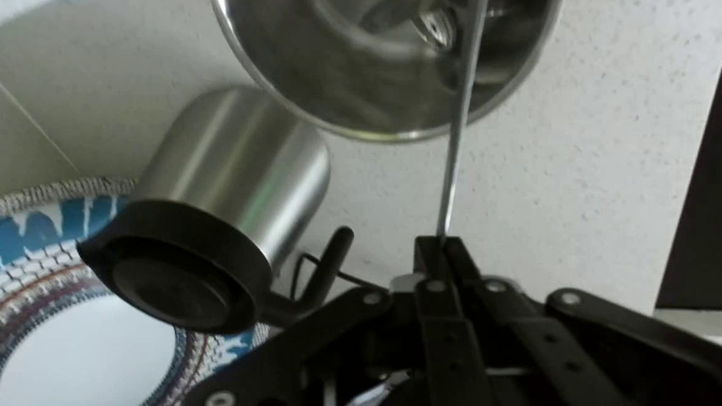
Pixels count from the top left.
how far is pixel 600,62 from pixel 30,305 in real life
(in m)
They're about 0.520m apart.
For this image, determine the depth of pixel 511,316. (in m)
0.107m.
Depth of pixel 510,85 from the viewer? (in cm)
Roughly 24.1cm from the viewpoint.
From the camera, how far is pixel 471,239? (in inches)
18.6in.
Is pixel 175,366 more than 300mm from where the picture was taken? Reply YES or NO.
YES
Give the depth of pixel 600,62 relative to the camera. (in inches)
That's 12.6in.
